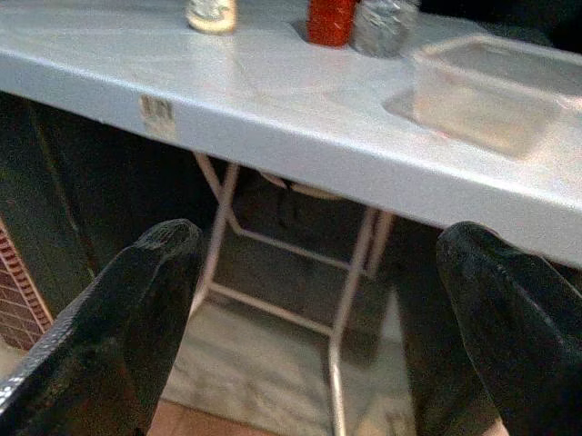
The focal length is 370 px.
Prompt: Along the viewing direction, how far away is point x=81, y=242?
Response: about 0.744 m

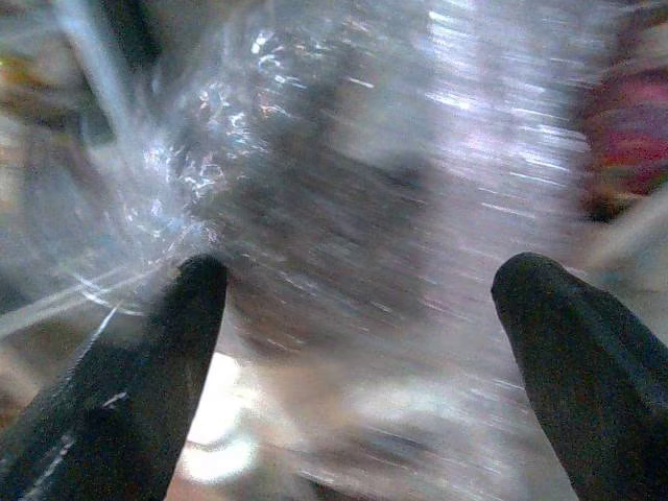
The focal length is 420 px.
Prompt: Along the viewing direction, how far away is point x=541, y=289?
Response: about 0.084 m

